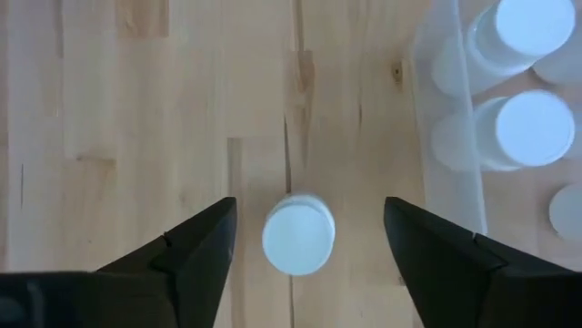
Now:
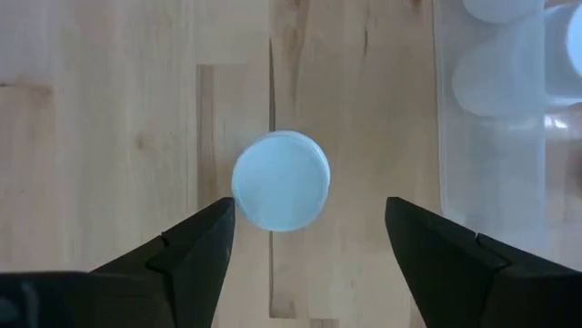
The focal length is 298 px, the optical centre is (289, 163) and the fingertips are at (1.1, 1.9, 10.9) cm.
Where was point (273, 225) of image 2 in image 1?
[293, 272]
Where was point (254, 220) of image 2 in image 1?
[276, 265]
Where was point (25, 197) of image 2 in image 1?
[92, 245]
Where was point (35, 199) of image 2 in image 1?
[101, 247]
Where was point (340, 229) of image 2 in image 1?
[347, 268]
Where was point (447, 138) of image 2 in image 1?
[431, 187]
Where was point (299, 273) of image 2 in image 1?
[315, 310]
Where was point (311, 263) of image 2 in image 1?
[324, 300]
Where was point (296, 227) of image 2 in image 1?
[310, 271]
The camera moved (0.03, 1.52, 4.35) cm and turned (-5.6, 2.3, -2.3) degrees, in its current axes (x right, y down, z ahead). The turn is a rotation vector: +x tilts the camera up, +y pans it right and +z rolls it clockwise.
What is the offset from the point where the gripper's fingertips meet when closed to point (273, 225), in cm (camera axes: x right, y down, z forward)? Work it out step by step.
Same point in image 1: (293, 272)
Lens distortion: small, but the shift is too small to rely on once the turn is undone
Depth by eye ≈ 10.9 cm
Right of the camera = (x - centre x) * depth / focal length = (273 - 289) * 10.9 / 298 = -0.6 cm
Down from the camera = (y - centre y) * depth / focal length = (225 - 163) * 10.9 / 298 = 2.3 cm
Offset = (right, down, depth) - fingertips = (-0.6, 2.3, 10.9) - (1.1, 1.9, 10.9) = (-1.7, 0.4, 0.0) cm
Between the fingers? yes
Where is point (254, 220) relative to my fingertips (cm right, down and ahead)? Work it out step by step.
Same point in image 1: (276, 265)
Lens distortion: small
With the camera's turn undone = (276, 265) rotated by (5.6, -2.3, 2.3) degrees = (261, 233)
Shift in y = 233 - 220 = 13 px
Pixels from centre = 233 - 163 = 70 px
Depth = (focal length * move down - pixels from centre * move ahead) / shift = (298 * 1.52 - 70 * 4.35) / 13 = (452.96 - 304.5) / 13 = 148.46 / 13 = 11.4 cm
Right of the camera = (x - centre x) * depth / focal length = (254 - 289) * 11.4 / 298 = -1.3 cm
Down from the camera = (y - centre y) * depth / focal length = (220 - 163) * 11.4 / 298 = 2.2 cm
Offset = (right, down, depth) - fingertips = (-1.3, 2.2, 11.4) - (1.1, 1.9, 10.9) = (-2.4, 0.3, 0.5) cm
Between the fingers? maybe
